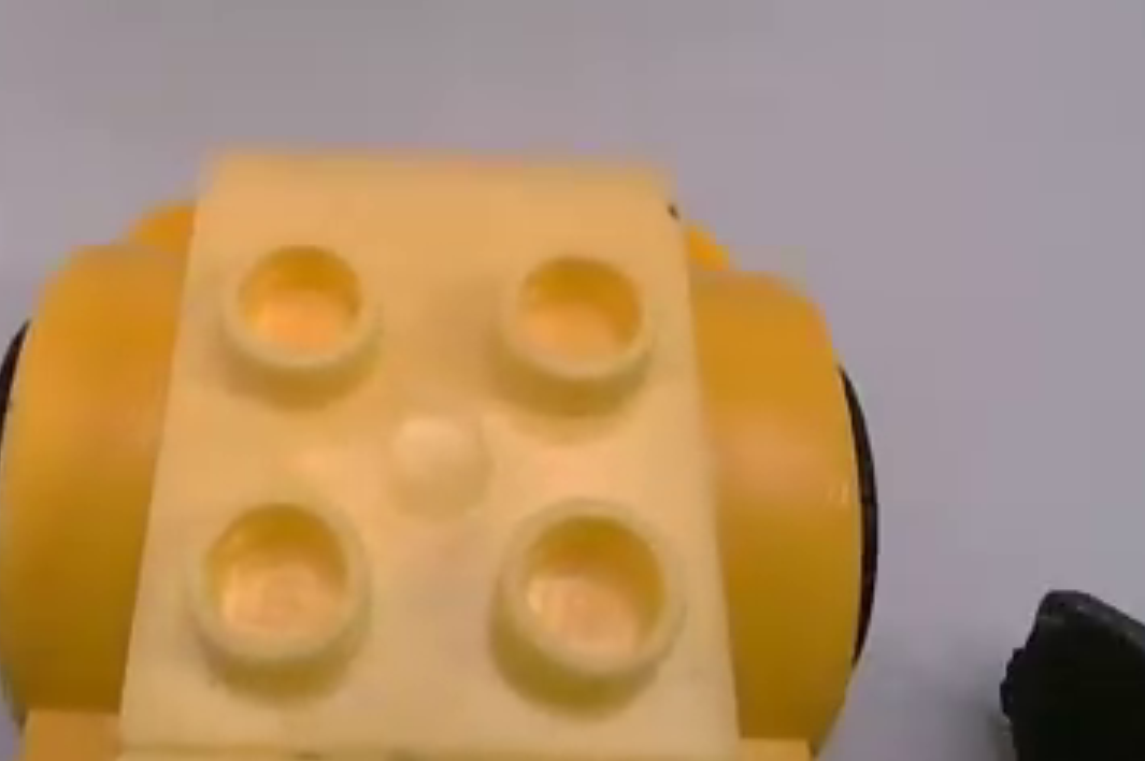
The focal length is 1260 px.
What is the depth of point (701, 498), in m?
0.072
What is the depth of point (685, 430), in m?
0.074
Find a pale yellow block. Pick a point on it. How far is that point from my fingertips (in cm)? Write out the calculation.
Where the fingertips would meet: pixel (401, 662), depth ~ 9.5 cm
Pale yellow block: pixel (437, 362), depth ~ 7.5 cm
Ahead = object depth - fingertip depth = 7.5 - 9.5 = -2.0 cm
Right of the fingertips ~ 0.2 cm
Down from the fingertips ~ -2.5 cm
Distance = sqrt(ahead**2 + right**2 + down**2) = sqrt((-2.0)**2 + 0.2**2 + (-2.5)**2) = 3.2 cm
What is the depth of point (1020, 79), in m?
0.143
